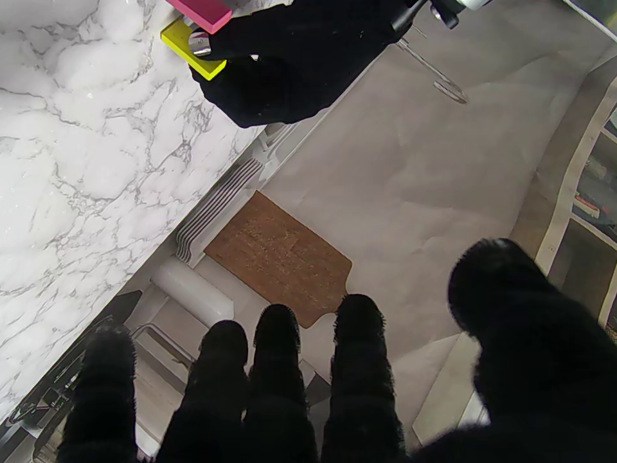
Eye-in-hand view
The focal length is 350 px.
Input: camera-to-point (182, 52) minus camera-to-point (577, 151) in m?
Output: -0.663 m.
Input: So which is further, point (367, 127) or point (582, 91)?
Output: Point (582, 91).
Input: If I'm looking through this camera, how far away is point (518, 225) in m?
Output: 0.801 m.
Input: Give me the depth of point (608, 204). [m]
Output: 0.880 m.
